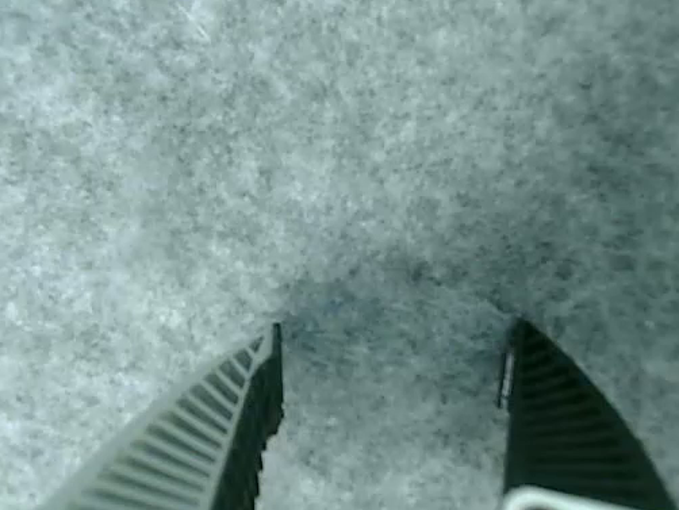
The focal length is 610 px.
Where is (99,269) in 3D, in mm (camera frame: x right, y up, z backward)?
(-48, -3, -122)

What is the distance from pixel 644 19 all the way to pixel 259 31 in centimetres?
6.6

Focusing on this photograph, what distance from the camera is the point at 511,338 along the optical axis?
121 millimetres

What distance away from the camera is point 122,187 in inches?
4.58

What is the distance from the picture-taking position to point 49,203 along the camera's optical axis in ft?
0.387

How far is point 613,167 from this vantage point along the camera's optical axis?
4.40 inches

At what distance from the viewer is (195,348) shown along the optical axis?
126 mm

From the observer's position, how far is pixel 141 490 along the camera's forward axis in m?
0.079

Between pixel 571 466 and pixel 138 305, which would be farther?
pixel 138 305

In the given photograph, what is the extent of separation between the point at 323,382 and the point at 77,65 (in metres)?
0.077

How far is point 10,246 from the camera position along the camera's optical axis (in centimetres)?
12.1

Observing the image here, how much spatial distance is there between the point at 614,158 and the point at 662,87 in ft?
0.047

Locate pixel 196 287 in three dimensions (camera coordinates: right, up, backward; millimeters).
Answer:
(-28, -6, -122)

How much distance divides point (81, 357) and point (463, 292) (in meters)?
0.079

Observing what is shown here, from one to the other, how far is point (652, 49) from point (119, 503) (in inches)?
4.26

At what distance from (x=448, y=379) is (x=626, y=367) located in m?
0.034

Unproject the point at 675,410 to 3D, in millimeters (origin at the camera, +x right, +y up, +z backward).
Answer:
(67, -31, -126)

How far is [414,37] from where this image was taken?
106 mm

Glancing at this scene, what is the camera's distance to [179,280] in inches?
4.79
